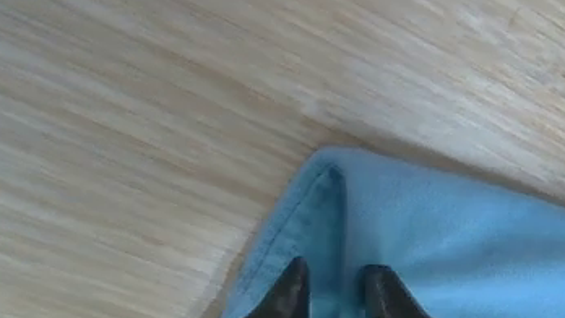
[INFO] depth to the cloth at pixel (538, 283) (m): 0.18
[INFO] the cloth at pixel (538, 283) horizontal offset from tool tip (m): right by 0.05
